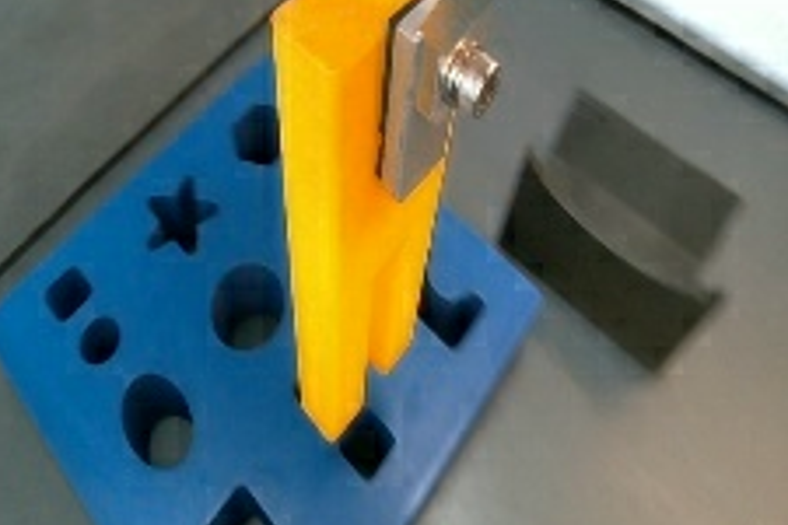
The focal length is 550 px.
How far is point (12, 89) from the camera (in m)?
0.371
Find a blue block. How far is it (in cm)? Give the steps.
Location: (138, 320)
Edge pixels: (82, 230), (408, 522)
Apparent size = √((408 − 82)² + (522 − 230)²) = 438 px
Physical size ≈ 22.7 cm
Depth = focal length × physical size / apparent size = 550 × 22.7 / 438 = 28.5 cm
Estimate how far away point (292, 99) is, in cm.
13.0
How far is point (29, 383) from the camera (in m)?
0.292
